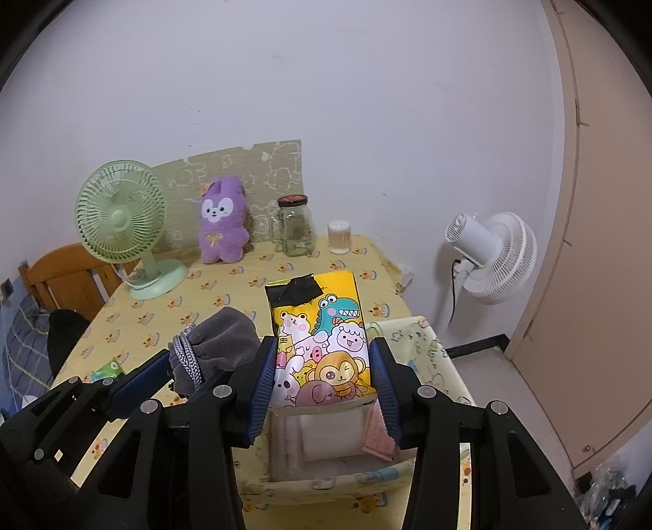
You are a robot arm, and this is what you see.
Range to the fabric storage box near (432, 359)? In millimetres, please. 223mm
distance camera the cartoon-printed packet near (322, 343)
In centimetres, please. 11.3cm
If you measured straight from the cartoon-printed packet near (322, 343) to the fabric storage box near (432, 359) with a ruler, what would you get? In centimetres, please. 16.2cm
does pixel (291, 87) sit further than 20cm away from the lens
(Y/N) Y
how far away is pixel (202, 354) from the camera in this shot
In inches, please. 4.5in
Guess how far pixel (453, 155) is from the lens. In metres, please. 0.618m
